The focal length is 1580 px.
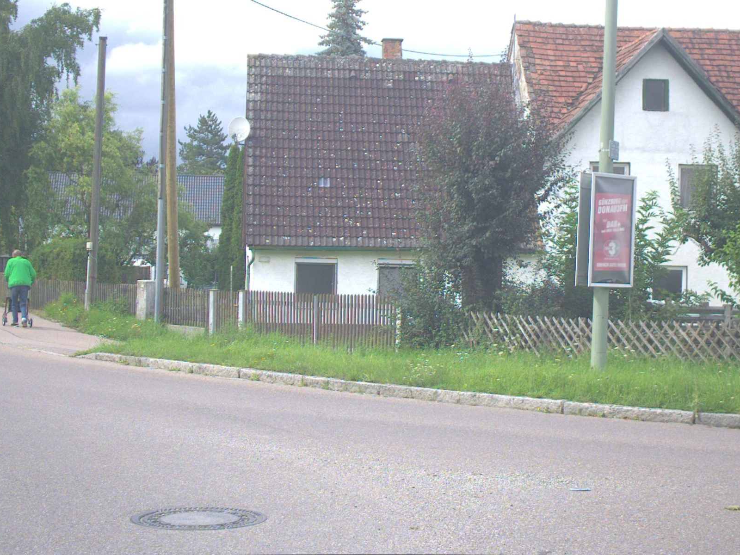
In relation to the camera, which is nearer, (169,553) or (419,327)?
(169,553)

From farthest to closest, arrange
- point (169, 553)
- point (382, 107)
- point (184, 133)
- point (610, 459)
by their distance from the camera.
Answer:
point (382, 107), point (184, 133), point (610, 459), point (169, 553)

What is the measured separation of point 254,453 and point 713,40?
34.2 meters

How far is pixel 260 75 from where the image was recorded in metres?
42.5

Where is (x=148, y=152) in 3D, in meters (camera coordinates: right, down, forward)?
(-9.76, -5.45, 69.78)

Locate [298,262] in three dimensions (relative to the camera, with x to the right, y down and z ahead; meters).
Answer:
(-1.78, -0.38, 39.32)

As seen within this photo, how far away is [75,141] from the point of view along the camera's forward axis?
64975 millimetres

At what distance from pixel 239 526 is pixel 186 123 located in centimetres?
2691

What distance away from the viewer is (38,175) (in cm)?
7124

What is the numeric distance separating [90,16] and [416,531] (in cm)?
6724

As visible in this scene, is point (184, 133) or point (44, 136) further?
point (44, 136)

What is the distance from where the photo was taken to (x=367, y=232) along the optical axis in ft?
129

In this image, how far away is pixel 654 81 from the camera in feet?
131

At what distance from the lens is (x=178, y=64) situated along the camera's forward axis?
3448 cm

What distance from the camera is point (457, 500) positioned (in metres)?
9.93

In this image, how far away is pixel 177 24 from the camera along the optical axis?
34.4 m

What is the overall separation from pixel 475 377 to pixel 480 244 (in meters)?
8.24

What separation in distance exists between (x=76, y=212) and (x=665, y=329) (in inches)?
1867

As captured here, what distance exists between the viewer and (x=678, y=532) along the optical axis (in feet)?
29.2

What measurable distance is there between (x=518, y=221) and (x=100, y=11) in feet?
172

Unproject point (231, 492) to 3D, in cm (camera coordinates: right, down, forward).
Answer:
(-90, 138, 1027)

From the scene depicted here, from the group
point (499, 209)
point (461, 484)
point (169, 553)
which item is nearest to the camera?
point (169, 553)

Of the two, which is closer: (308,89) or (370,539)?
(370,539)
